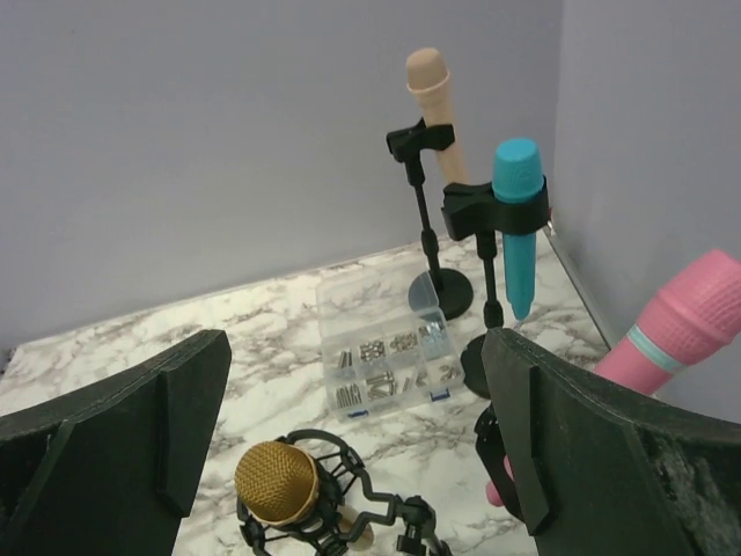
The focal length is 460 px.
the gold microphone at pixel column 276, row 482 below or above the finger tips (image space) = Below.
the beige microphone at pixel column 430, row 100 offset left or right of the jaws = Right 0.074m.
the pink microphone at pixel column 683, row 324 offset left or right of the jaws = Right 0.179m.
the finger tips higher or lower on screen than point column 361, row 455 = Higher.
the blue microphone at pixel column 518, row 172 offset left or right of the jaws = Right 0.133m.
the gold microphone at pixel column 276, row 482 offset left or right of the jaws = Left 0.052m.
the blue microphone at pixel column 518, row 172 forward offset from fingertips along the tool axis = 0.242m.
